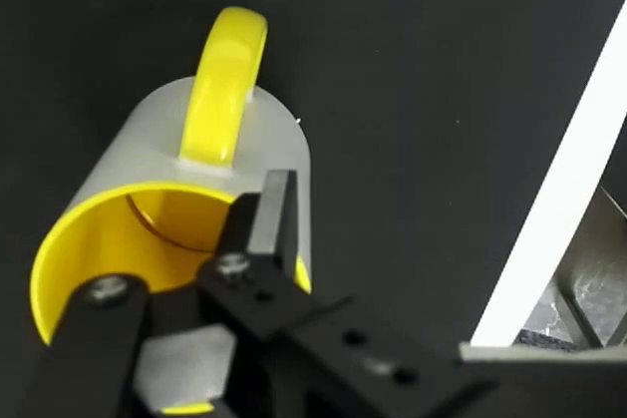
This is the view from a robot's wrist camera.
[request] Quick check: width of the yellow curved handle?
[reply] ~1.6 centimeters
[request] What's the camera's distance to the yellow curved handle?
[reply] ~21.3 centimeters
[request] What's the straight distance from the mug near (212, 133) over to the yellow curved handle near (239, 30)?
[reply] ~3.6 centimeters
